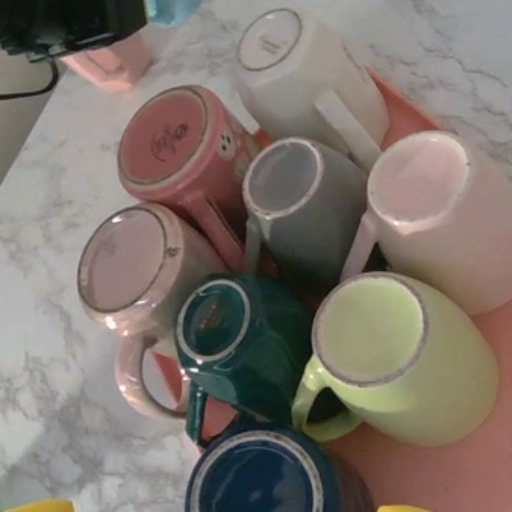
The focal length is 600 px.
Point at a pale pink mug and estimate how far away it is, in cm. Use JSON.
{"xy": [447, 218], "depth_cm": 28.3}
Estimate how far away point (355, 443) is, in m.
0.372
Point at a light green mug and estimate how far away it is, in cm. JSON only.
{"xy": [397, 358], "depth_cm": 27.0}
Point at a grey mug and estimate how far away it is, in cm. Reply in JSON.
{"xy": [302, 194], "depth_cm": 33.3}
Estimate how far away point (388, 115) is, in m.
0.431
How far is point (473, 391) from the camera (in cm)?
29.7
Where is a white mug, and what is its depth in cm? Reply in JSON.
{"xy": [291, 62], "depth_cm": 36.0}
